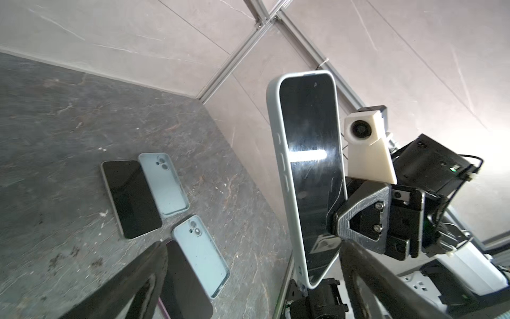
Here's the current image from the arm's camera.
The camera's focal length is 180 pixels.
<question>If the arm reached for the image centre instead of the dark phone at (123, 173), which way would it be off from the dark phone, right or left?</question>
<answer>right</answer>
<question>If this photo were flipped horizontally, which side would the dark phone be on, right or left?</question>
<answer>right</answer>
